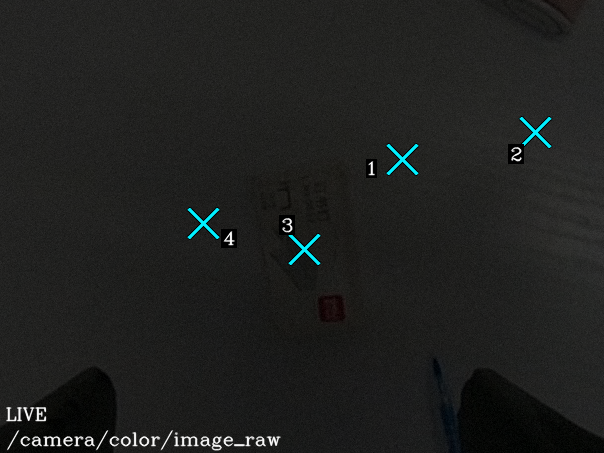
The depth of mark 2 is 25.2 centimetres.
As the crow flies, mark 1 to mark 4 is 7.2 centimetres.
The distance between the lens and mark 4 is 27.5 centimetres.
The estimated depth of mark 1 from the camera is 26.1 centimetres.
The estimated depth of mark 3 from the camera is 25.4 centimetres.
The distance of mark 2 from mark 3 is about 8.3 centimetres.
